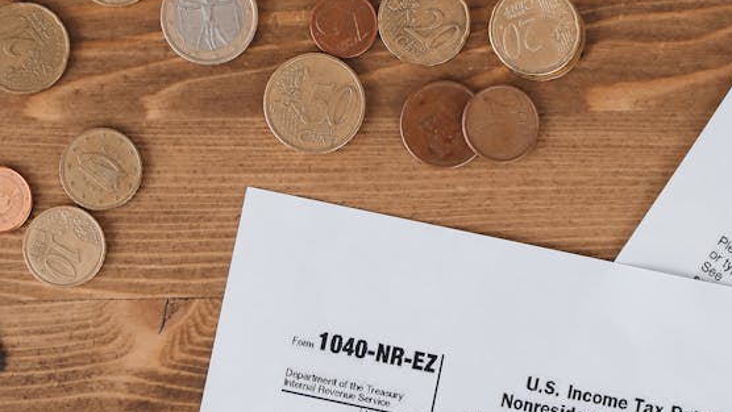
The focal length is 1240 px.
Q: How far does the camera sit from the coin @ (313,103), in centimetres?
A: approximately 30 centimetres
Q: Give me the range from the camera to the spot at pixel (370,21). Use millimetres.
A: approximately 300 millimetres
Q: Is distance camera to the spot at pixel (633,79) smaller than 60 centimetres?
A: yep
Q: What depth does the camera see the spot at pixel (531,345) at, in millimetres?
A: approximately 301 millimetres
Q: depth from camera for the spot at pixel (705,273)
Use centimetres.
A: approximately 30 centimetres
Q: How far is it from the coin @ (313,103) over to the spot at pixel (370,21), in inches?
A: approximately 1 inch
